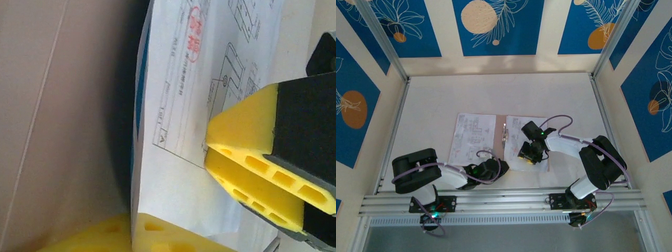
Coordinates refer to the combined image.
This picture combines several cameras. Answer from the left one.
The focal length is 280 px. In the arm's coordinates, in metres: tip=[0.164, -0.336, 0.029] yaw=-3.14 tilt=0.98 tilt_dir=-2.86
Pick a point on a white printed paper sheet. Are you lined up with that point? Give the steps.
White printed paper sheet: at (199, 59)
Going straight down, the gripper lands at: (99, 214)
Offset right in the picture ≈ 0.067 m
Offset up in the picture ≈ 0.054 m
Picture right, in the arm's axes = (cos(yaw), sin(yaw)) = (cos(-3.14), sin(-3.14)) = (-1.000, -0.002)
Picture up, in the arm's axes = (-sin(yaw), cos(yaw)) = (0.002, -1.000)
Move = offset right × picture right + offset up × picture up = 0.067 × (-1.000, -0.002) + 0.054 × (0.002, -1.000) = (-0.067, -0.054) m
Goal = tip + move = (0.164, -0.336) + (-0.067, -0.054) = (0.097, -0.390) m
Length of the move = √((-0.067)² + (-0.054)²) = 0.086 m
Lined up (within 0.02 m)? 0.086 ≥ 0.02, so no
